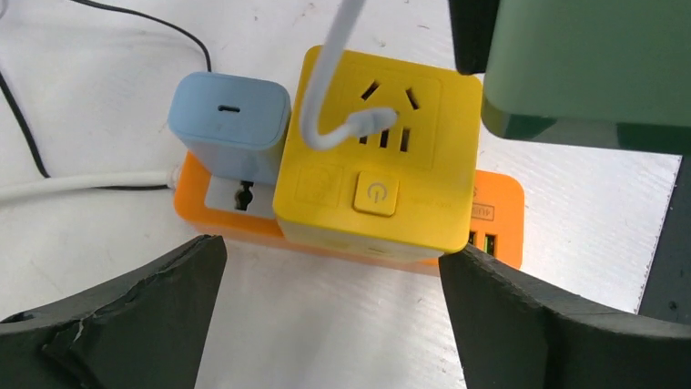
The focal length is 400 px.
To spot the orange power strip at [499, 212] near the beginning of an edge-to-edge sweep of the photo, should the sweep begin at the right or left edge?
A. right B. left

A

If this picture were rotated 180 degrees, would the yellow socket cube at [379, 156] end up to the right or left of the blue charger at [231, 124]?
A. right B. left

B

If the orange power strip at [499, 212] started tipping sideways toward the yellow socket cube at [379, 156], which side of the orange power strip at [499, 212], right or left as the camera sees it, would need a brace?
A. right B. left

B

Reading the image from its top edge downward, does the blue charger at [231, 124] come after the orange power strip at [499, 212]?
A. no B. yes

A

